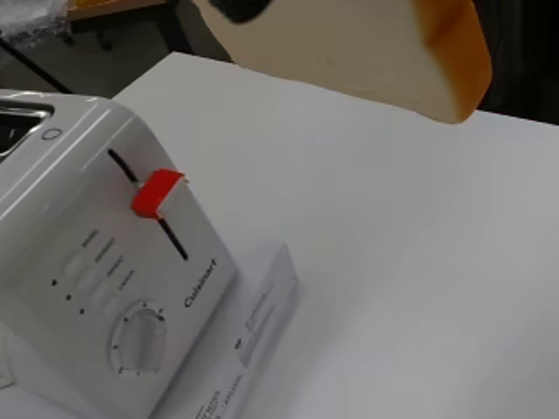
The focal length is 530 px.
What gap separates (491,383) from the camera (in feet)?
1.29

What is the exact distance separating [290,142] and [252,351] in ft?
0.98

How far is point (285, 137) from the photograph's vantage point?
2.188 feet

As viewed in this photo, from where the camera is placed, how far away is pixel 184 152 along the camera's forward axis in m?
0.70

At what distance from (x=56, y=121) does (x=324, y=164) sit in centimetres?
33.5

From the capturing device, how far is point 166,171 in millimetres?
343

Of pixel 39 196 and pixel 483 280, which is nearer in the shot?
pixel 39 196

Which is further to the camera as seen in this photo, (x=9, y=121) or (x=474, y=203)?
(x=474, y=203)

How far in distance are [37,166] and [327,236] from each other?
0.30 metres

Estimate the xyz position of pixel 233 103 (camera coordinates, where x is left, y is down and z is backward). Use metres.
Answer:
(0.069, -0.150, -0.753)

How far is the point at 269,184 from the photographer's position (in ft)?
2.01

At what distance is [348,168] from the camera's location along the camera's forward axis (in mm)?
595

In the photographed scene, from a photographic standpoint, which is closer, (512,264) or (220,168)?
(512,264)

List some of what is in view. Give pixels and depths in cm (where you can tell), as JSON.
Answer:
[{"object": "round dial", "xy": [140, 343], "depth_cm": 35.2}, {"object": "slice", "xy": [367, 44]}, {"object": "red lever", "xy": [158, 191], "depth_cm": 33.2}]

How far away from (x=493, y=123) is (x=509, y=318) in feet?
0.82

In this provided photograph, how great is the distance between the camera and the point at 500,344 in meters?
0.41

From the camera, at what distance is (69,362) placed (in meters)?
0.31

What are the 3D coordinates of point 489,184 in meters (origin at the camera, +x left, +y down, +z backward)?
(-0.205, -0.025, -0.526)
